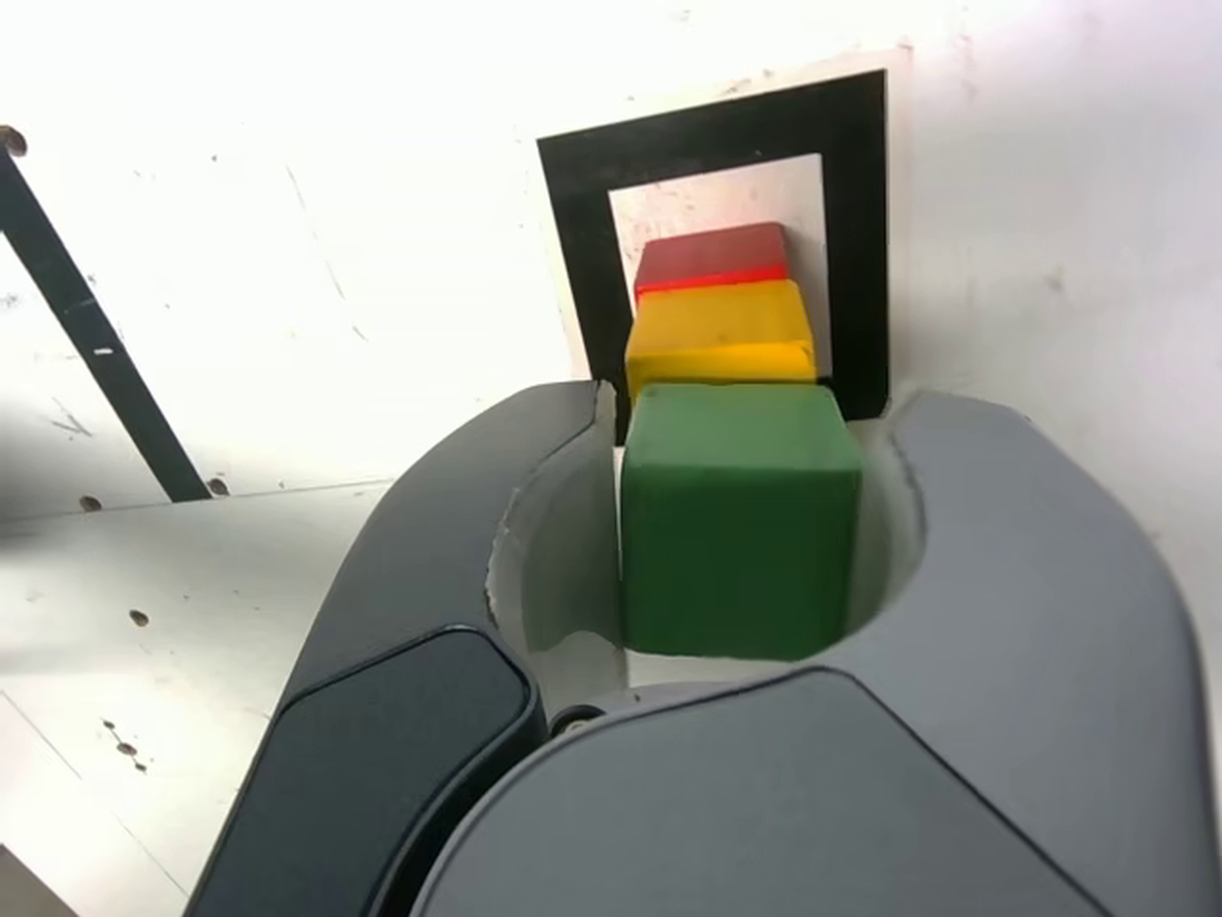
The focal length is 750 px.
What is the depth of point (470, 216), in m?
0.231
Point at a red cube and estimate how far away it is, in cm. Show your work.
Pixel: (711, 256)
Opposite edges: (636, 273), (787, 247)
Apparent span = √((787 - 636)² + (273 - 247)²) = 153 px
Physical span ≈ 4.1 cm
Depth = focal length × physical span / apparent span = 750 × 4.1 / 153 = 20.1 cm
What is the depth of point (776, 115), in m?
0.205
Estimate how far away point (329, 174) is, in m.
0.229
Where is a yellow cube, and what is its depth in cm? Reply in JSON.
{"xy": [722, 339], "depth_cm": 16.4}
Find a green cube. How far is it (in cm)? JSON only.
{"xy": [734, 516], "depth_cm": 11.9}
